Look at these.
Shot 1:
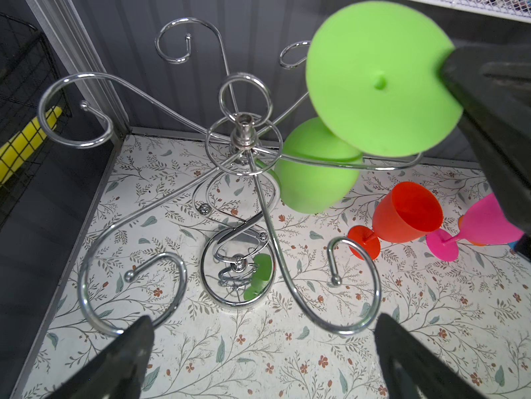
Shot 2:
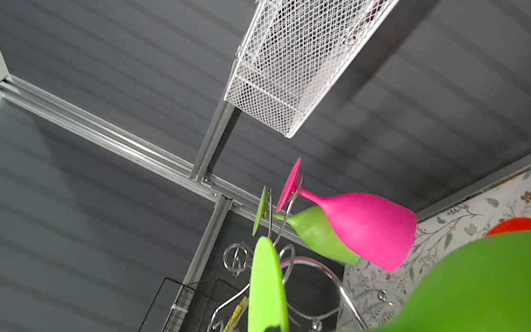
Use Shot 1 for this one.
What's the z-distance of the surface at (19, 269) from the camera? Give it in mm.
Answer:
The surface at (19, 269) sits about 348 millimeters away.
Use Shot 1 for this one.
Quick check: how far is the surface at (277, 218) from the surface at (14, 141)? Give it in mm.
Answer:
It comes to 403 millimeters.
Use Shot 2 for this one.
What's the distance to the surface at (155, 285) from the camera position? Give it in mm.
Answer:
It's about 725 millimeters away.
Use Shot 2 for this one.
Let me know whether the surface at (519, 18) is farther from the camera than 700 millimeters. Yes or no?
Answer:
no
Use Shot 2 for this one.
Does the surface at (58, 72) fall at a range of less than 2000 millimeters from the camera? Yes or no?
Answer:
yes
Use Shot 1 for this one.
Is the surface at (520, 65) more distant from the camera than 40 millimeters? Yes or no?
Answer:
yes
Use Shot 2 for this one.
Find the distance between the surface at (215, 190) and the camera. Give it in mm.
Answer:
849 millimeters, roughly.
